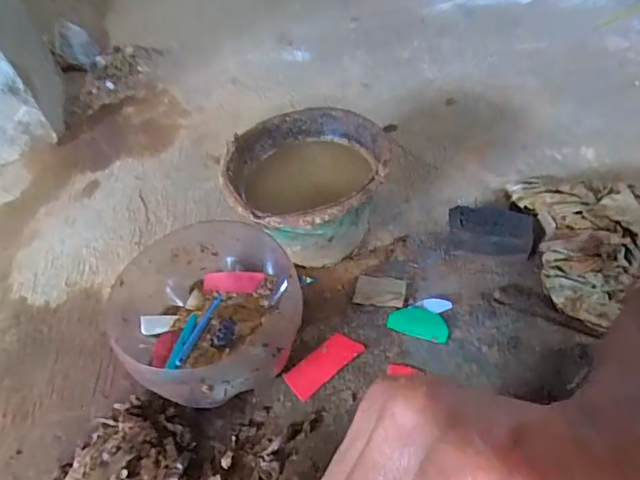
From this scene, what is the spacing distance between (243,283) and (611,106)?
0.792 meters

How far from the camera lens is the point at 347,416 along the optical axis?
0.598 metres

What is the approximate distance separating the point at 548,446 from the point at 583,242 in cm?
61.9

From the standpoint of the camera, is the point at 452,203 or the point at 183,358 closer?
the point at 183,358

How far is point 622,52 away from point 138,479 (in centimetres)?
125.5

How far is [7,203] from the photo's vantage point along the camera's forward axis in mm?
1011

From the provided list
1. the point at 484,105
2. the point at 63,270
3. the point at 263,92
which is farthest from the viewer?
the point at 263,92

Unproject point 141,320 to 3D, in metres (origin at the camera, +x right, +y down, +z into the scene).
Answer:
(-0.259, 0.117, 0.692)

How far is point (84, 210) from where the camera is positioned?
0.969 metres

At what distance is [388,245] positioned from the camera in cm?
79.0

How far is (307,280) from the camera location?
29.70 inches

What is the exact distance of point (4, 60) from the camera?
976 mm

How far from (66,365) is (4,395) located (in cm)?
8.6

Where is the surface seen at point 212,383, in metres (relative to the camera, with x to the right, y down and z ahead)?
(-0.123, 0.165, 0.547)

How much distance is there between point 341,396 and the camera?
0.622 meters

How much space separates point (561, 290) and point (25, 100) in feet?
3.676

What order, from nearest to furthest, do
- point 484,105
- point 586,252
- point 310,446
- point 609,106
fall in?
1. point 310,446
2. point 586,252
3. point 609,106
4. point 484,105

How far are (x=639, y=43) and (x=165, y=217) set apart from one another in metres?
1.118

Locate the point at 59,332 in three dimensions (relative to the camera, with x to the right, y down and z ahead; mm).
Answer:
(-412, 147, 752)

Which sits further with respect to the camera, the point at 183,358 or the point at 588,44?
the point at 588,44

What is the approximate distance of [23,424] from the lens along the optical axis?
0.645 meters

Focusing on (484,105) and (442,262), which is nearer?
(442,262)

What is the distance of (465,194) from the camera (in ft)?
2.846
